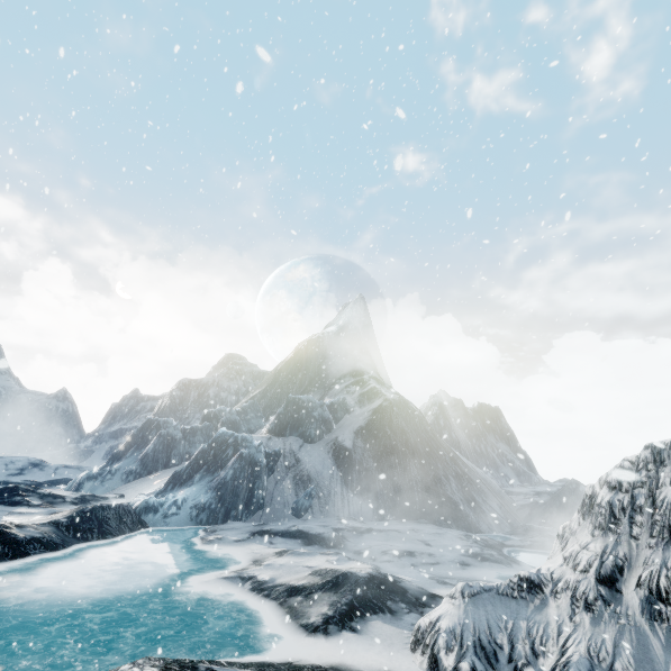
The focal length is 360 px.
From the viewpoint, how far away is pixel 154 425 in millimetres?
37384

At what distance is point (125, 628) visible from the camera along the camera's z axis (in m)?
8.07

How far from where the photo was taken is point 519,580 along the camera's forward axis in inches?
315

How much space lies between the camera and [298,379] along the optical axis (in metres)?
50.9

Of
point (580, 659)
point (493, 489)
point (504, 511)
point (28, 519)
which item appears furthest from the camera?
point (493, 489)

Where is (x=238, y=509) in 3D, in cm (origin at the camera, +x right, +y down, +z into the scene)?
(-621, 1136, 2268)

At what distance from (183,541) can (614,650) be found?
16.9m

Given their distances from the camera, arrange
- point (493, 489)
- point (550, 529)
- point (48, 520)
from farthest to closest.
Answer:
point (493, 489), point (550, 529), point (48, 520)

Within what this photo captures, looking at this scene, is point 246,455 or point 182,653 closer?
point 182,653

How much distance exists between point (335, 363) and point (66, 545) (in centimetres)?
4012

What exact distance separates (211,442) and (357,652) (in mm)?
22509

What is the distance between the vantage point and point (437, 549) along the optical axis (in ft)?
56.4

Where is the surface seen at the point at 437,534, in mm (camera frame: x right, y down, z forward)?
(5848, 11572, 20262)

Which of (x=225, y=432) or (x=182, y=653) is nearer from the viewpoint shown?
(x=182, y=653)

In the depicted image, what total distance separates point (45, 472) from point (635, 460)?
61459 mm

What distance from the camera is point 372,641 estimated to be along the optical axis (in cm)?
760

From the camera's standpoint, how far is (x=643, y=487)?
8.35 metres

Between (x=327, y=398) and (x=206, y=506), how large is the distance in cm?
2085

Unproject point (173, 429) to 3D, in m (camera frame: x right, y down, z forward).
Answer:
(-16.80, 10.10, 36.94)

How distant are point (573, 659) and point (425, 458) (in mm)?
24398

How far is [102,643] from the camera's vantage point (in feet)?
24.2

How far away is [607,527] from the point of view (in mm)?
8201

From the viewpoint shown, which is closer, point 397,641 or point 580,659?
point 580,659
